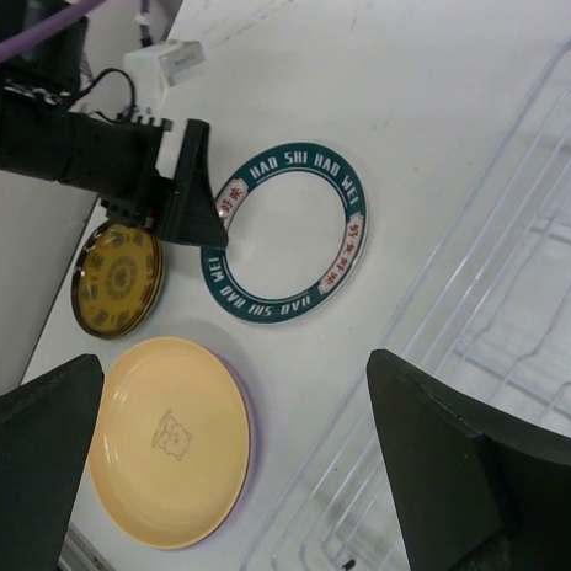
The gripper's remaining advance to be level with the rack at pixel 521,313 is 14 cm.
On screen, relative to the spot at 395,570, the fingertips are higher.
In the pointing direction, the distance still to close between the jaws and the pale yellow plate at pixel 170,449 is 12 cm.
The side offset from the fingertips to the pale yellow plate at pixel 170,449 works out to 8 cm left.
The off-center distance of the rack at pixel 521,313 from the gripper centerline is 20 cm right.
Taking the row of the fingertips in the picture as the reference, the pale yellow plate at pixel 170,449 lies below it.
